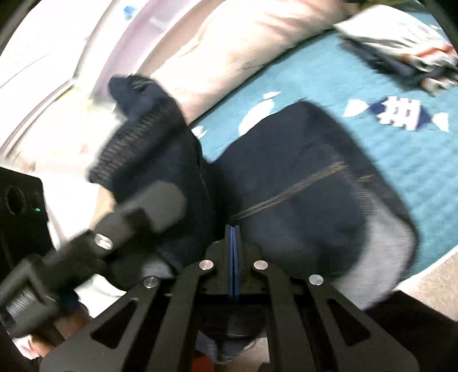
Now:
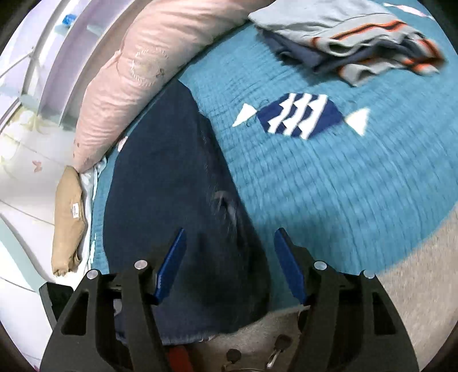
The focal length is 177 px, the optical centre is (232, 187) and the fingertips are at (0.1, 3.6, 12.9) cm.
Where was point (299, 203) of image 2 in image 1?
[417, 177]
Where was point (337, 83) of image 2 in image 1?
[422, 92]
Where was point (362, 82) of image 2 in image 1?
[438, 93]
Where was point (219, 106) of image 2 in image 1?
[326, 100]
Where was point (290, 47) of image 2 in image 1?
[384, 59]
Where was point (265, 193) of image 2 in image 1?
[390, 169]
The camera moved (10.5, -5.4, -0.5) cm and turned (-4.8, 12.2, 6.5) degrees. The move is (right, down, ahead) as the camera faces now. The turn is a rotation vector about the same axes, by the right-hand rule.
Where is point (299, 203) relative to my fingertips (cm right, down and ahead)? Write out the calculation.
Match in image 1: (417, 177)
Lens distortion: too large to triangulate
Estimated depth ≈ 14.5 cm
Right of the camera ≈ 5.8 cm
Down from the camera ≈ 1.4 cm
From the fingertips = (right, down, depth) − fingertips = (5.8, 1.4, 14.5) − (0.1, 3.6, 12.9) = (5.7, -2.2, 1.6) cm
Is that point where the fingertips would close? no
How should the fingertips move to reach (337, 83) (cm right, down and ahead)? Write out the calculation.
Match in image 1: (422, 92)
Lens distortion: too large to triangulate
Estimated depth ≈ 14.8 cm
Right of the camera ≈ 12.0 cm
Down from the camera ≈ -11.8 cm
From the fingertips = (right, down, depth) − fingertips = (12.0, -11.8, 14.8) − (0.1, 3.6, 12.9) = (11.9, -15.4, 1.9) cm
Is that point where the fingertips would close? no
